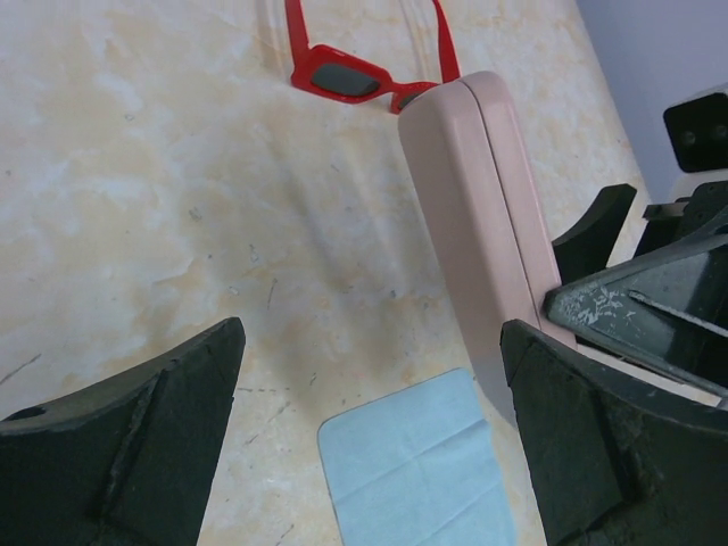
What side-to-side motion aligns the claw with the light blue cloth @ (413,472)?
Right: 27 mm
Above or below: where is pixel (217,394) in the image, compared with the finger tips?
Below
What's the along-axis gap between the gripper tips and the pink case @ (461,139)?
58 mm
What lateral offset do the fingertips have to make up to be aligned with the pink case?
Right: 31 mm
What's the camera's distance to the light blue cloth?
286 mm
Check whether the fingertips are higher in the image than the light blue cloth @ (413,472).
Yes
